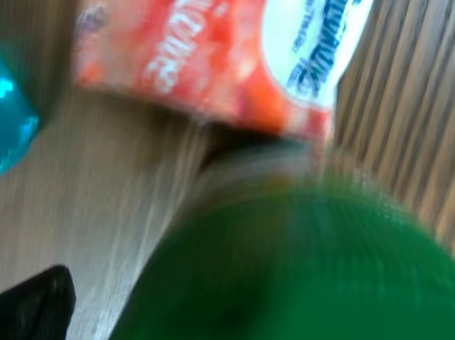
Fingertips to the snack pouch near column 219, row 30, what's the distance?
A) 12.0 centimeters
B) 6.5 centimeters
B
